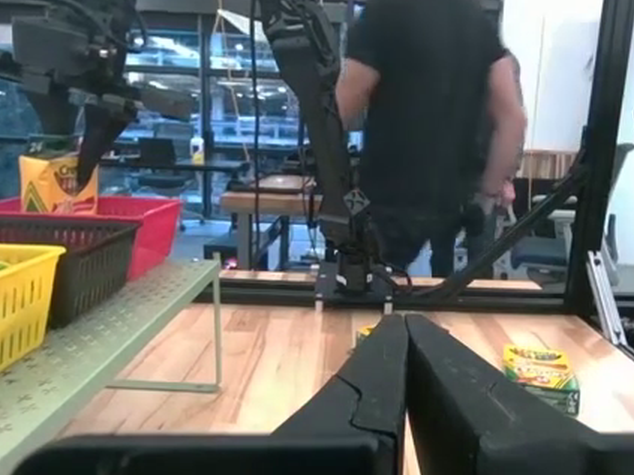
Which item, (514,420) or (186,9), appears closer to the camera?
(514,420)

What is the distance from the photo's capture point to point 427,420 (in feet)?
0.260

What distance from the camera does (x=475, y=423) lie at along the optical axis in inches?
2.32

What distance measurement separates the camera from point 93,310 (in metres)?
0.351

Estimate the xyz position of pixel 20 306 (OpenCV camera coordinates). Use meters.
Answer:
(-0.154, 0.036, 0.266)

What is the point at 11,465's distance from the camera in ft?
0.686

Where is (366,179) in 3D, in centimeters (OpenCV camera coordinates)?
(11.3, -13.1, 109.6)

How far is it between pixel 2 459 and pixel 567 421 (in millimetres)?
225

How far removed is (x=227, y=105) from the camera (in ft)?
11.922

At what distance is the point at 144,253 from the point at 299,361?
0.781ft

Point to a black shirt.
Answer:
[427, 110]

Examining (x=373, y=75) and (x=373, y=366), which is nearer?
(x=373, y=366)

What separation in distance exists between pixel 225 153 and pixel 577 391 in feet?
11.273

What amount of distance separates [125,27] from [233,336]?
0.384 meters

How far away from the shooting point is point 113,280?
374 mm

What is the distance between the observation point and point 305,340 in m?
0.644

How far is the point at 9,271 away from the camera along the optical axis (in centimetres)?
25.2

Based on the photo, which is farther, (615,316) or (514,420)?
(615,316)
